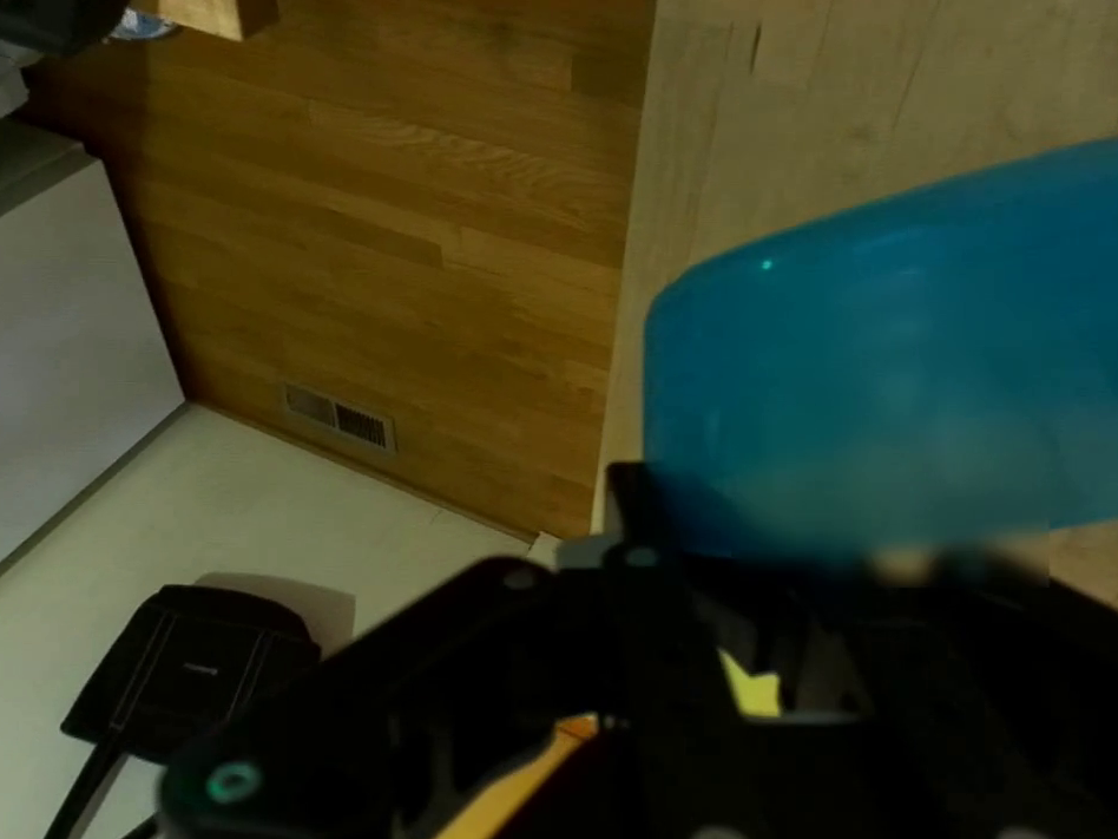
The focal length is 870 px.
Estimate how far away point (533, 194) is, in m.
1.396
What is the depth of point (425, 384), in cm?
185.5
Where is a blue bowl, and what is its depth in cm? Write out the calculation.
Location: (931, 355)
Endpoints: (924, 187), (985, 542)
Size in pixels = √((985 − 924)² + (542 − 187)²) = 360 px
Physical size ≈ 4.8 cm
Depth = focal length × physical size ÷ size in pixels = 870 × 4.8 ÷ 360 = 11.6 cm
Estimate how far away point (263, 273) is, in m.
1.866
